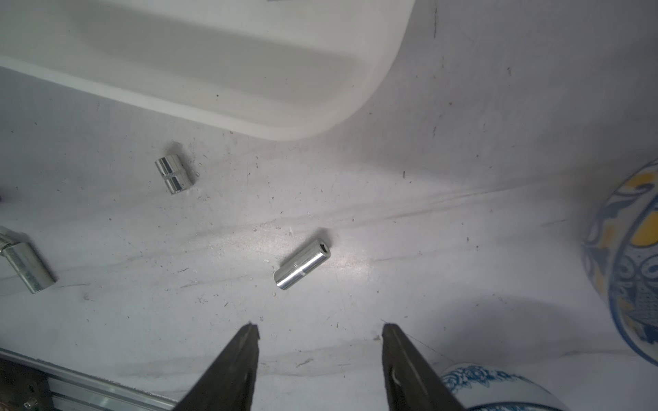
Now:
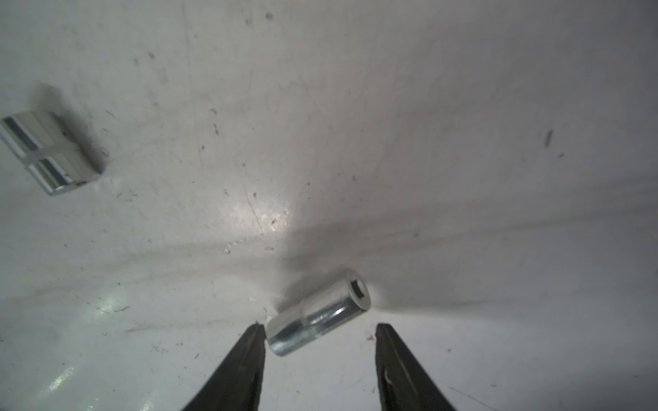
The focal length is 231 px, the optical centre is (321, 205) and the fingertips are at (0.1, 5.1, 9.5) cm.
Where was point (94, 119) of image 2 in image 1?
[196, 158]
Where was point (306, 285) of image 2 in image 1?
[297, 249]
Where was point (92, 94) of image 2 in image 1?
[198, 147]
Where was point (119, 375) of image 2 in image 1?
[168, 324]
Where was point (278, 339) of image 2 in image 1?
[280, 280]
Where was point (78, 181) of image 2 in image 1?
[184, 188]
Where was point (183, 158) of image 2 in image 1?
[238, 178]
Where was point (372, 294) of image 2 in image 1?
[333, 254]
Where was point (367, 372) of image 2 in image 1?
[333, 310]
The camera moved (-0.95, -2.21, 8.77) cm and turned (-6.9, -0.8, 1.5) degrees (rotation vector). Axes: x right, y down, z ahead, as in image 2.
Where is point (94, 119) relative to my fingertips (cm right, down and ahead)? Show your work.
Same point in image 1: (196, 158)
Lens distortion: small
Corrected for the turn = (196, 158) rotated by (6.9, 0.8, -1.5) degrees = (195, 132)
Disparity in x = 195 - 94 = 101 px
Pixels from centre = 195 - 321 = -126 px
Depth = (focal length · move right - pixels from centre · move ahead) / disparity = (231 · (-0.95) - (-126) · 8.77) / 101 = (-219.45 - (-1105.02)) / 101 = 885.57 / 101 = 8.8 cm
Right of the camera ≈ -8.7 cm
Down from the camera ≈ -3.1 cm
Offset = (right, down, depth) - fingertips = (-8.7, -3.1, 8.8) - (0.1, 5.1, 9.5) = (-8.8, -8.2, -0.7) cm
Between the fingers? no
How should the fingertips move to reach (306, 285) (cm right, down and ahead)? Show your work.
Same point in image 1: (297, 249)
Lens distortion: small
Corrected for the turn = (297, 249) rotated by (6.9, 0.8, -1.5) degrees = (301, 221)
Disparity in y = 221 - 285 = -64 px
Pixels from centre = 221 - 205 = 16 px
Depth = (focal length · move down - pixels from centre · move ahead) / disparity = (231 · (-2.21) - 16 · 8.77) / (-64) = (-510.51 - 140.32) / (-64) = -650.83 / (-64) = 10.2 cm
Right of the camera ≈ -0.6 cm
Down from the camera ≈ 3.3 cm
Offset = (right, down, depth) - fingertips = (-0.6, 3.3, 10.2) - (0.1, 5.1, 9.5) = (-0.7, -1.8, 0.7) cm
Between the fingers? maybe
